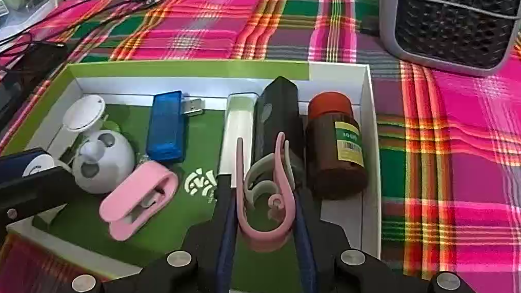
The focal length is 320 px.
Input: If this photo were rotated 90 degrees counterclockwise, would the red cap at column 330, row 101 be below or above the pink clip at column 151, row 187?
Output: Above
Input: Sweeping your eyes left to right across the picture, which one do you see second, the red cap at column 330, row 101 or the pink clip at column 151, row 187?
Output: The red cap
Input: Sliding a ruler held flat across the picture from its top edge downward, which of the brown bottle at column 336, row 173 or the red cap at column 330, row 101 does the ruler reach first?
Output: The red cap
